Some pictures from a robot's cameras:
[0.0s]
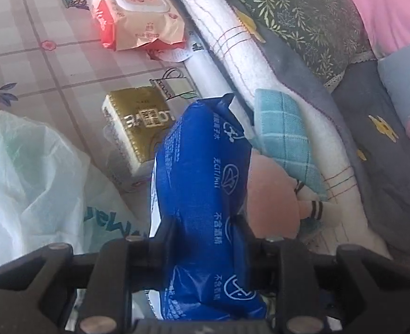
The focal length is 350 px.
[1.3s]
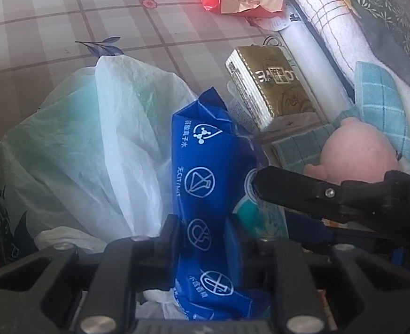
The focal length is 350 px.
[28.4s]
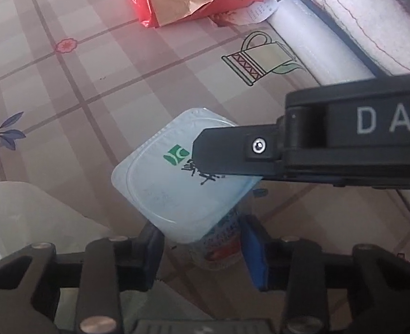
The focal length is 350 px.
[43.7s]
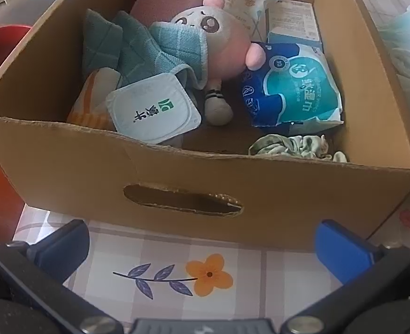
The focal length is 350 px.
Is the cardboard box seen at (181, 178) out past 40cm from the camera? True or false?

false

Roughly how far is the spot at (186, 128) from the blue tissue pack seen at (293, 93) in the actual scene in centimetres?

about 11.4cm

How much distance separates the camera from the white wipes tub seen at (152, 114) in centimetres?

about 24.8cm

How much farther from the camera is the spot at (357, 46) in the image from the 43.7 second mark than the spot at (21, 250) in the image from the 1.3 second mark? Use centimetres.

10.8cm

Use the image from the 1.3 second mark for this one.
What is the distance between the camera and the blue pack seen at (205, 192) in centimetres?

about 14.6cm

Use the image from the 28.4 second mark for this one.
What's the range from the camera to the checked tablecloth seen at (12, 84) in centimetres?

about 26.4cm

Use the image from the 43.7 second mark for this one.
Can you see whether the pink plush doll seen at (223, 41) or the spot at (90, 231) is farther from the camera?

the pink plush doll seen at (223, 41)

